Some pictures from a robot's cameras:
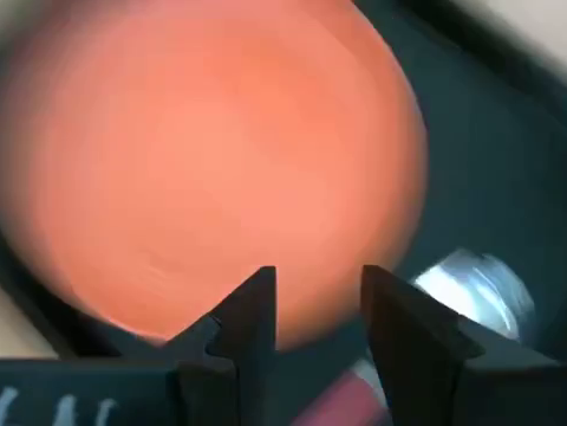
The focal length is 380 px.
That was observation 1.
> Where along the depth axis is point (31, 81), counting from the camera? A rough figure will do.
285 millimeters
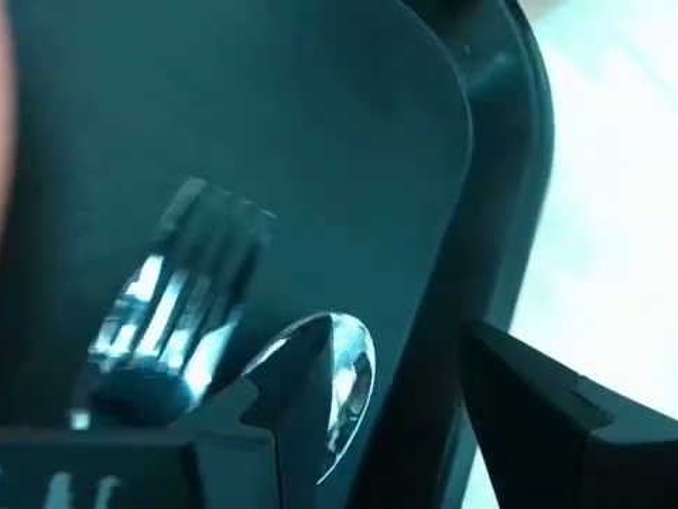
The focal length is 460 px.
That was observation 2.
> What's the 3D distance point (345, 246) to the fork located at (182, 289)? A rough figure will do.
48 millimeters
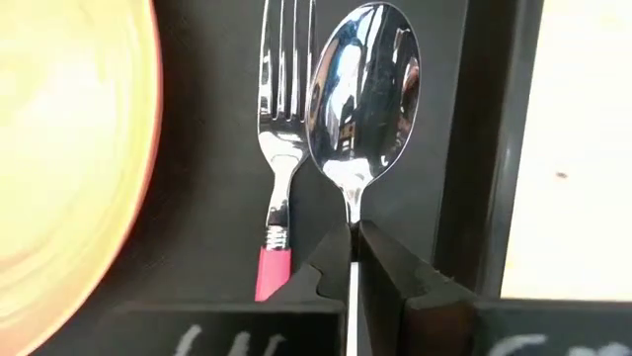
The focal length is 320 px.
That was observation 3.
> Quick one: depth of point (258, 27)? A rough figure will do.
139 millimeters
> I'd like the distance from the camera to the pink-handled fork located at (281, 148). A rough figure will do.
139 millimeters
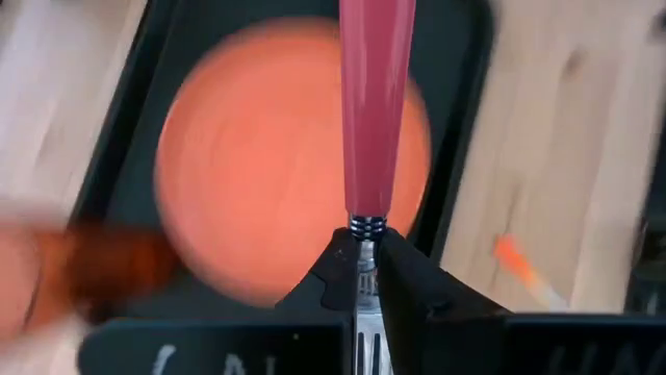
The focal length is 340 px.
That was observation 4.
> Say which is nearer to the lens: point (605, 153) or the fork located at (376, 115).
the fork located at (376, 115)
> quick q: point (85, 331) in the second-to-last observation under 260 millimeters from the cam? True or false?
true
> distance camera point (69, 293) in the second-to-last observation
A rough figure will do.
123 millimeters
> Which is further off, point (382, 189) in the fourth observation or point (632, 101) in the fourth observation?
point (632, 101) in the fourth observation
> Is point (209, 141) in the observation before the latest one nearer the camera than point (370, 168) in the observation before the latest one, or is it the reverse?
point (370, 168) in the observation before the latest one
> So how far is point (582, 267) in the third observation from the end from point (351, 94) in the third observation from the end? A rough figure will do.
115 millimeters
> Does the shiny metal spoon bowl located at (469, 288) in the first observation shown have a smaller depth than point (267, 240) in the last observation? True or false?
true
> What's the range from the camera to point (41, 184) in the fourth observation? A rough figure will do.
359 millimeters
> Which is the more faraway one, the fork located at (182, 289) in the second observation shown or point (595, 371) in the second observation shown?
point (595, 371) in the second observation shown
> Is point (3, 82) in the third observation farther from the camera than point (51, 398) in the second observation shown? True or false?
true
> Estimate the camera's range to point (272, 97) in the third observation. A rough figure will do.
139 millimeters
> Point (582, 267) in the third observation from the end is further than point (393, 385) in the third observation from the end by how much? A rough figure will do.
44 millimeters
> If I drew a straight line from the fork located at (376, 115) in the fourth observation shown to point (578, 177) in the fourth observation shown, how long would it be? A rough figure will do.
322 millimeters
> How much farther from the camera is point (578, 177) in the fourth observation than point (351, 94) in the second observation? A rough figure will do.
169 millimeters
